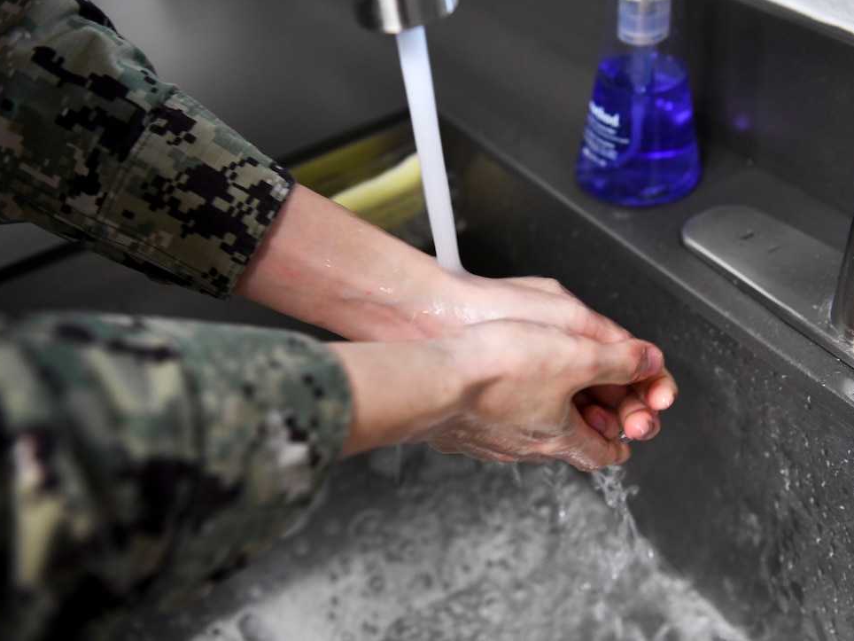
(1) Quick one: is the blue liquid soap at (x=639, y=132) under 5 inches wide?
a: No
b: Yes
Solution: b
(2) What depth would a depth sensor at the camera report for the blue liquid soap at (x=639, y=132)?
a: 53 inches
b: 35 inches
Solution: b
